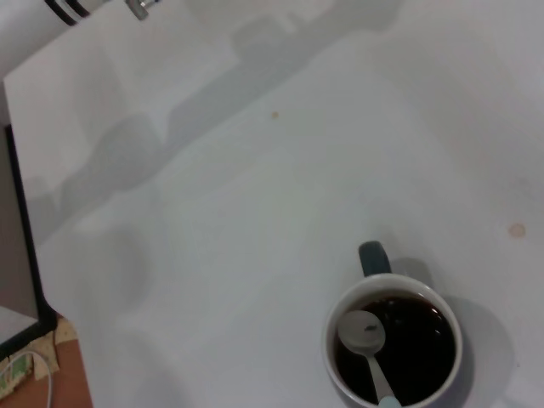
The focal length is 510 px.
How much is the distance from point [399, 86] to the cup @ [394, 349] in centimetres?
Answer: 26.6cm
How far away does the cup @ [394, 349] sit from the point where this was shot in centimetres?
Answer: 32.0cm
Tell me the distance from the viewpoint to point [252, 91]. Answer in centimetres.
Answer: 54.5cm
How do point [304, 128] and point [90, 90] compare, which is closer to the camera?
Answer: point [304, 128]
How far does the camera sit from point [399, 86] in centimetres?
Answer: 48.8cm
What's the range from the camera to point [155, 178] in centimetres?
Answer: 53.2cm
